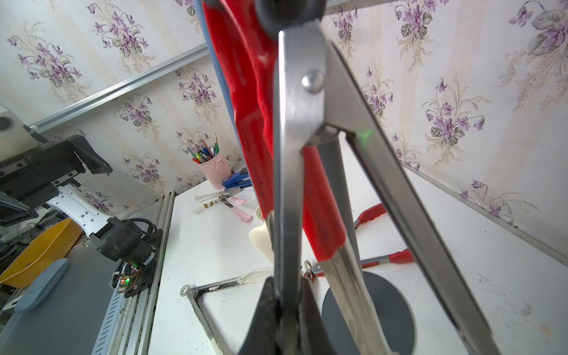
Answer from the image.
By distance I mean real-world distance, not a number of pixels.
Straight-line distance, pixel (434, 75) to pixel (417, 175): 211 mm.
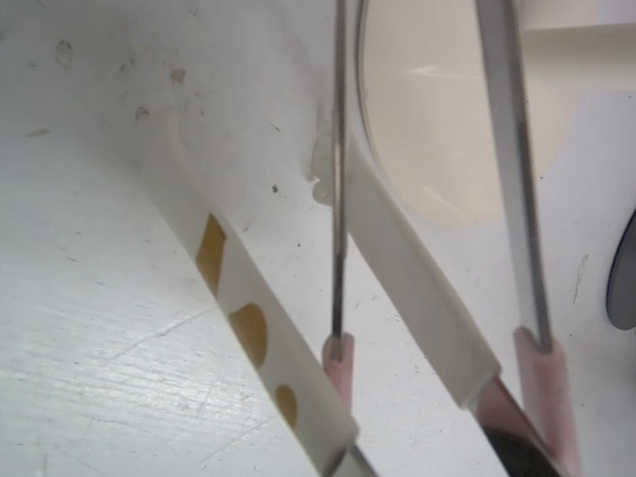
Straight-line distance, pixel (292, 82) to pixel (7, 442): 139 mm.
